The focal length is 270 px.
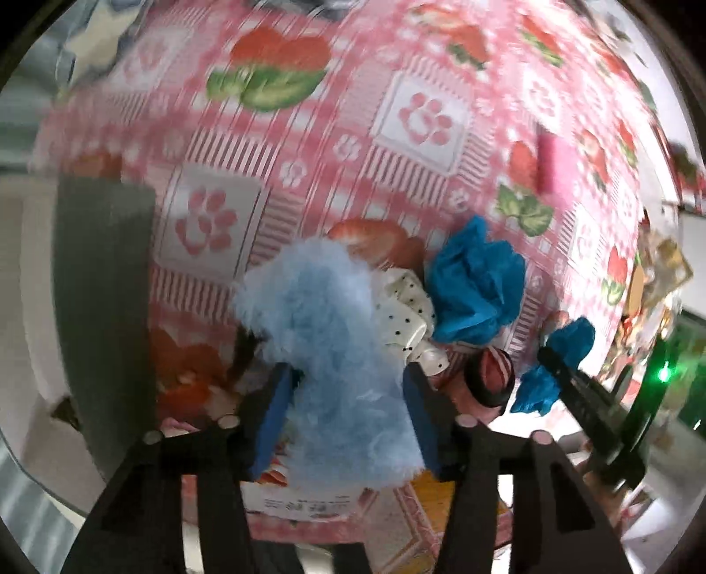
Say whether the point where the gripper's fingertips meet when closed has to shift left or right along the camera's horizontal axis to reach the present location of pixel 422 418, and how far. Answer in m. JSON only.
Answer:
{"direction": "right", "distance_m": 0.028}

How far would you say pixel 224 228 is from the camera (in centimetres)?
16.2

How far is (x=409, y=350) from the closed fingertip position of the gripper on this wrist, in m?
0.039

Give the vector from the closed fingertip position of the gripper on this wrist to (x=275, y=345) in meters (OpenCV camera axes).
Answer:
(-0.033, -0.014, -0.010)

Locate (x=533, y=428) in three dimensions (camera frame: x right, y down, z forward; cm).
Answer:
(26.8, 18.3, 28.8)

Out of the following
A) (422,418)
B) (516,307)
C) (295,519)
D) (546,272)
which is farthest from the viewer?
(546,272)

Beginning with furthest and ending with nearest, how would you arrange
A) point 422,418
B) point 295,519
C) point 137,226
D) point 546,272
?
point 546,272, point 295,519, point 137,226, point 422,418

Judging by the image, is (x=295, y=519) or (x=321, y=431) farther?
(x=295, y=519)

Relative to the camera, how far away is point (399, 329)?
143 mm

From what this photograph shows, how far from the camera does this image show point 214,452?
63 millimetres

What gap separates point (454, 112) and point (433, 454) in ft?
0.747

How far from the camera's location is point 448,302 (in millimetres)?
163

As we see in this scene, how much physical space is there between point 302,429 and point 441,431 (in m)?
0.064

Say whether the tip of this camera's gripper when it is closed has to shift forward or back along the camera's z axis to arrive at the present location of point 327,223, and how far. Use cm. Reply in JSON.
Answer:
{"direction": "forward", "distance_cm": 4.4}

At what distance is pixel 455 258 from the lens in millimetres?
175

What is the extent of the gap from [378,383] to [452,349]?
0.129m

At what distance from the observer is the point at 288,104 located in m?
0.147

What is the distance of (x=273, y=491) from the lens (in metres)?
0.146

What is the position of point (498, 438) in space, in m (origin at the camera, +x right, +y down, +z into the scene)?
(0.050, 0.045, 0.071)

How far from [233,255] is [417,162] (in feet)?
0.475

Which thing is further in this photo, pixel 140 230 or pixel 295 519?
pixel 295 519

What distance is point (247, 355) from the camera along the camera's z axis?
14.0 cm

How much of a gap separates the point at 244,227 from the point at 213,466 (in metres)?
0.146

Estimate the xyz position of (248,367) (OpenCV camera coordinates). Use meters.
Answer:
(-0.054, 0.036, 0.138)

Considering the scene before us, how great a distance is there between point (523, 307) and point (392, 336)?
0.559ft

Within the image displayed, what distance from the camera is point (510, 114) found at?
17.3 centimetres

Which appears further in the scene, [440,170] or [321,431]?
[440,170]
